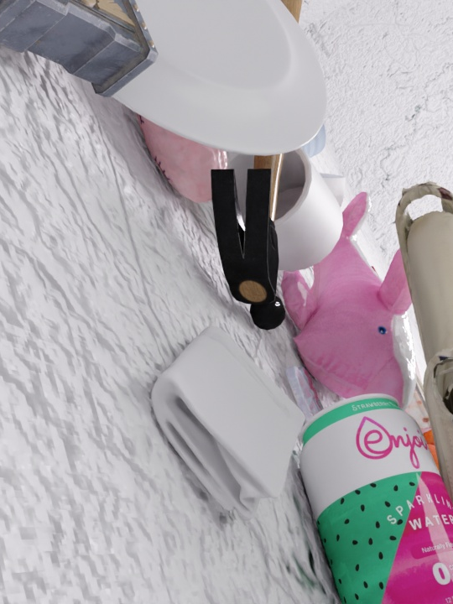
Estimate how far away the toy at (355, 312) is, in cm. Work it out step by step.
Edge pixels: (351, 200), (402, 407)
Actual size ≈ 20.9 cm
Size in the image = √((402 − 351)² + (407 − 200)²) = 213 px
Focal length ≈ 770 px
Depth = focal length × actual size ÷ size in the image = 770 × 20.9 ÷ 213 = 75.6 cm
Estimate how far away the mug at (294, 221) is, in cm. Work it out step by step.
Edge pixels: (293, 150), (292, 271)
Actual size ≈ 11.0 cm
Size in the image = √((293 − 292)² + (271 − 150)²) = 121 px
Depth = focal length × actual size ÷ size in the image = 770 × 11.0 ÷ 121 = 70.0 cm
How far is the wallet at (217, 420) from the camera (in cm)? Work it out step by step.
Edge pixels: (165, 369), (281, 492)
Actual size ≈ 8.9 cm
Size in the image = √((281 − 165)² + (492 − 369)²) = 169 px
Depth = focal length × actual size ÷ size in the image = 770 × 8.9 ÷ 169 = 40.6 cm
